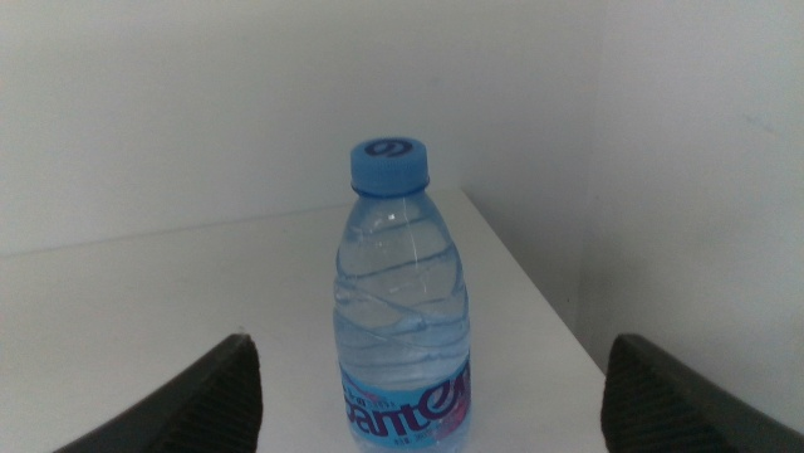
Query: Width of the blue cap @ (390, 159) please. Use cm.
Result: My estimate is 2.9 cm.
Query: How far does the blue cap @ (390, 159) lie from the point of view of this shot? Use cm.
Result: 21.7 cm.
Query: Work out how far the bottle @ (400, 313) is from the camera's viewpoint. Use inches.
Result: Maybe 9.5 in.
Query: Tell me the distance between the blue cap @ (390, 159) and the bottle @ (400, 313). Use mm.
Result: It's about 67 mm.
